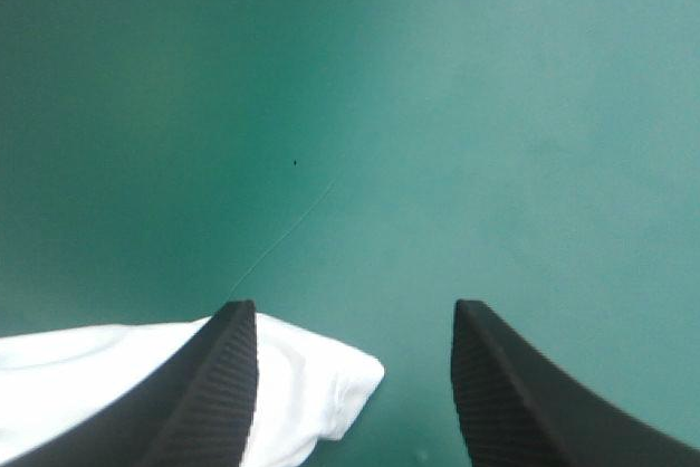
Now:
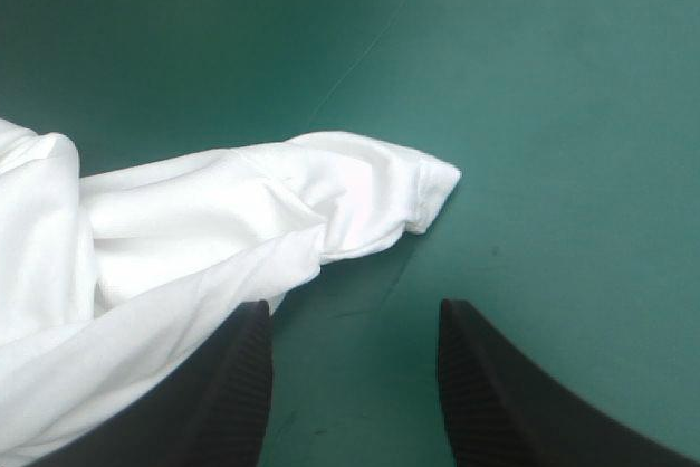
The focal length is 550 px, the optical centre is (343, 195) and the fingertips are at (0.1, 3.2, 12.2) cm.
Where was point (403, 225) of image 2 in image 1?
[316, 439]
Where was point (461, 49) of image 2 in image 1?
[392, 230]
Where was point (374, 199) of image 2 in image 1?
[288, 405]
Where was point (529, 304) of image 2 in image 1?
out of view
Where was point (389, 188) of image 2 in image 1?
[303, 396]
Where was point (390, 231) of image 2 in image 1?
[300, 447]
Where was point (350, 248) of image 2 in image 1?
out of view
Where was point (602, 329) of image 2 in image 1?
out of view
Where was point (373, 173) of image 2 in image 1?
[290, 372]
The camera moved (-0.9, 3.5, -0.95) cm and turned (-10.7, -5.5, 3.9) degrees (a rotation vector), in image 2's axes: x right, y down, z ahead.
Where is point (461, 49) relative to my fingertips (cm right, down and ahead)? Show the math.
Same point in image 1: (392, 230)
Lens distortion: small
With the camera's turn undone = (392, 230) rotated by (10.7, 5.5, -3.9) degrees = (445, 121)
Disparity in y = 121 - 49 = 72 px
Pixels from centre = 121 - 195 = -74 px
Depth = (focal length * move down - pixels from centre * move ahead) / disparity = (550 * 3.5 - (-74) * (-0.95)) / 72 = (1925 - 70.3) / 72 = 1854.7 / 72 = 25.8 cm
Right of the camera = (x - centre x) * depth / focal length = (461 - 343) * 25.8 / 550 = 5.5 cm
Down from the camera = (y - centre y) * depth / focal length = (49 - 195) * 25.8 / 550 = -6.8 cm
Offset = (right, down, depth) - fingertips = (5.5, -6.8, 25.8) - (0.1, 3.2, 12.2) = (5.4, -10.0, 13.6) cm
Between the fingers? no
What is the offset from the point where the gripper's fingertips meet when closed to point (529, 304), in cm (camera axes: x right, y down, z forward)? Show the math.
Same point in image 1: out of view, so can't triangulate
Depth ~ 22.9 cm
Right of the camera = (x - centre x) * depth / focal length = (529 - 343) * 22.9 / 550 = 7.7 cm
Down from the camera = (y - centre y) * depth / focal length = (304 - 195) * 22.9 / 550 = 4.5 cm
Offset = (right, down, depth) - fingertips = (7.7, 4.5, 22.9) - (0.1, 3.2, 12.2) = (7.6, 1.3, 10.7) cm
Between the fingers? no
